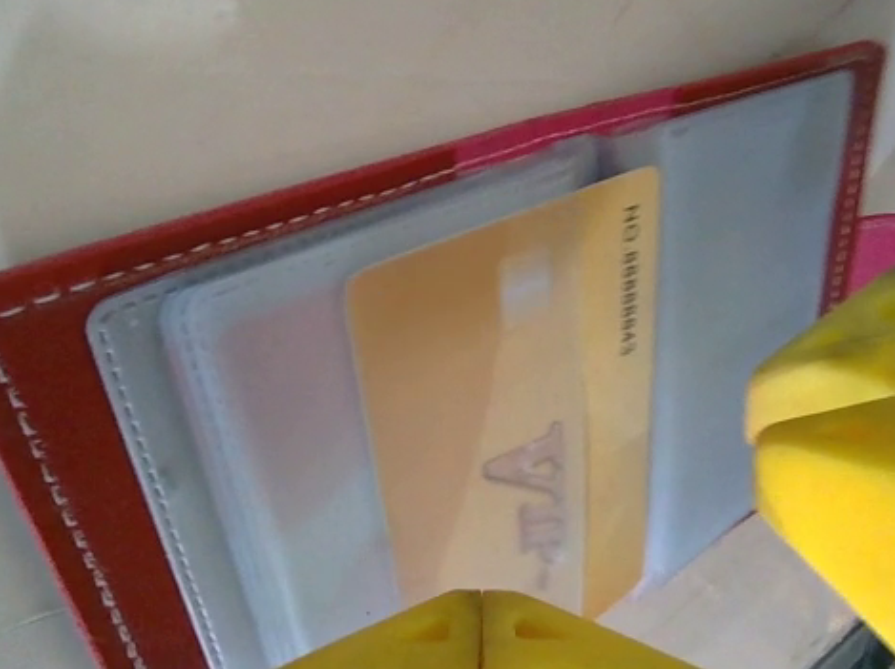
Question for the scene: gripper goes 4 cm ahead in its facing direction — is the yellow-orange card at (500, 338) still beyond it? (Y/N)
N.
how much to move the arm left or right and up or down so it lines up with the yellow-orange card at (500, 338)
No need to be exact.
0 cm to the right and 3 cm up.
